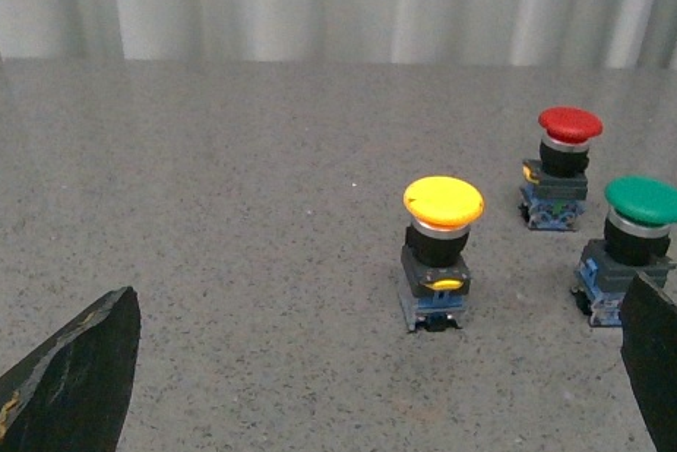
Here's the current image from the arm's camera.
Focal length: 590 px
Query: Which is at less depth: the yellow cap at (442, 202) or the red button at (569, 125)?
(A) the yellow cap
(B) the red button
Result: (A)
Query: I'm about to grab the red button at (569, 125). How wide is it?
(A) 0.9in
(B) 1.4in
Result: (B)
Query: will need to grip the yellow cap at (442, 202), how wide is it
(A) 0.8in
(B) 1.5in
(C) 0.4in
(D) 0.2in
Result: (B)
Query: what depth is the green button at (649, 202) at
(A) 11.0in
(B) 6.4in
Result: (A)
